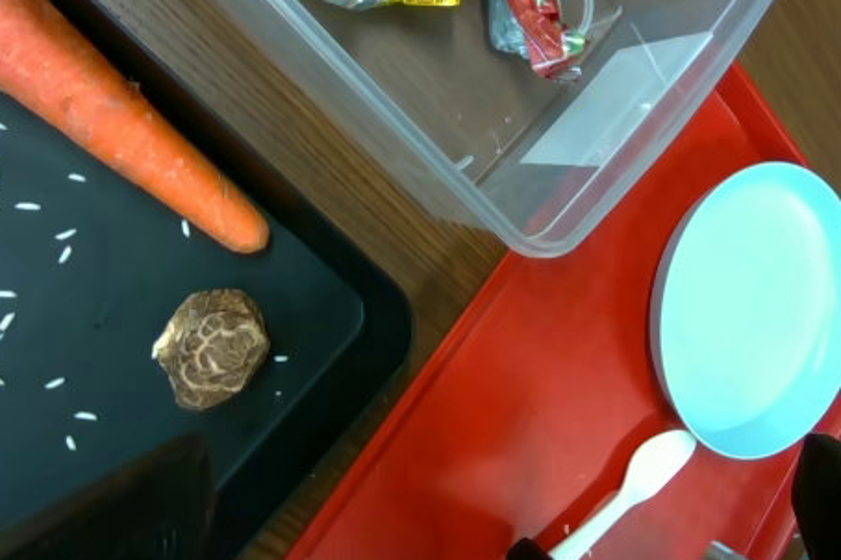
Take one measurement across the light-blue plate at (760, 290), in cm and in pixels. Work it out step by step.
True size ≈ 18.4 cm
Opposite edges: (756, 165), (756, 457)
Apparent size = 457 - 165 = 292 px
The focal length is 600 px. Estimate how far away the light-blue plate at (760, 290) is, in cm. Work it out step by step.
Distance from the camera = focal length · true size / apparent size = 600 · 18.4 / 292 = 37.8 cm
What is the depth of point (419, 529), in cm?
29.2
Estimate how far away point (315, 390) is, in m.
0.26
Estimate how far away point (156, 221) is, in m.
0.23
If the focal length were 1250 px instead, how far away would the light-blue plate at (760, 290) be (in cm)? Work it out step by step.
Distance from the camera = focal length · true size / apparent size = 1250 · 18.4 / 292 = 78.8 cm
